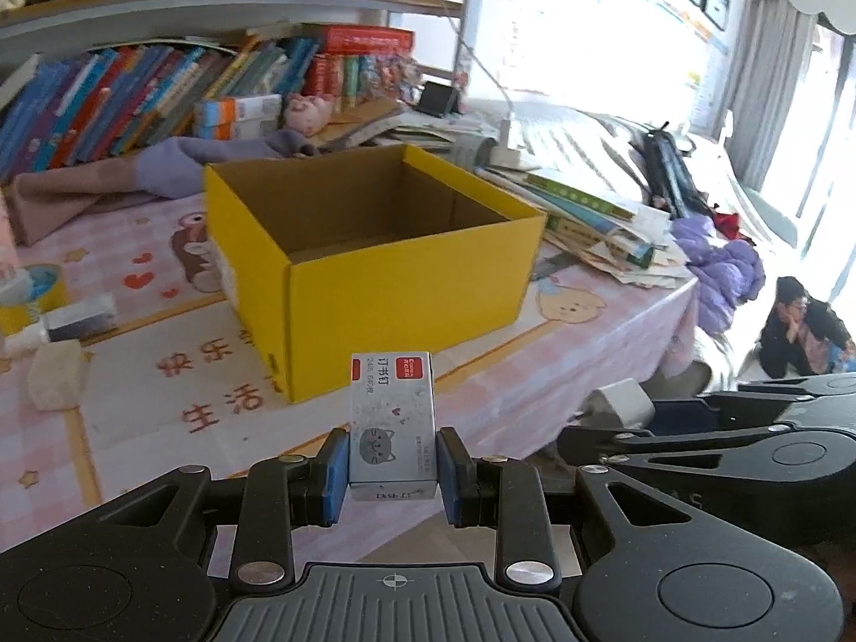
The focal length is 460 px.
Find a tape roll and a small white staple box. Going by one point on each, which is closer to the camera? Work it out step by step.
Tape roll: at (29, 297), depth ≈ 32.9 cm
Small white staple box: at (391, 424), depth ≈ 14.8 cm
Depths: 14.8 < 32.9
Closer: small white staple box
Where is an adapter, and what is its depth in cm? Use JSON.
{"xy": [619, 402], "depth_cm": 19.7}
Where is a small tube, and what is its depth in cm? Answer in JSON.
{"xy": [67, 323], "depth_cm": 32.7}
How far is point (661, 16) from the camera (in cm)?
159.0
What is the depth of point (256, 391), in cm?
33.9
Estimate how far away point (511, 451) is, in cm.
46.4
